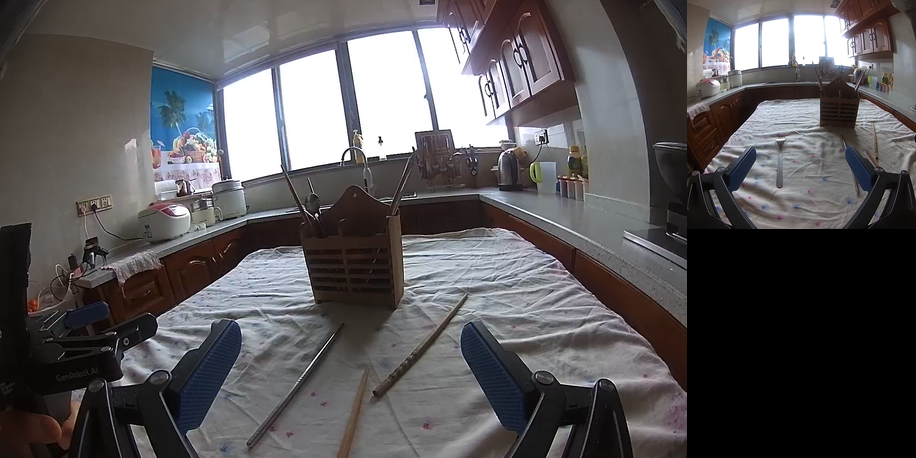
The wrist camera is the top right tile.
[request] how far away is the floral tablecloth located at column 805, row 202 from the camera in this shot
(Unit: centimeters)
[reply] 14.4
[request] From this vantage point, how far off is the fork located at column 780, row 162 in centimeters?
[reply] 24.3
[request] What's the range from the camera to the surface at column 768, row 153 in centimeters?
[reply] 27.1
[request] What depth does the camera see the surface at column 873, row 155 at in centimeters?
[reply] 24.1
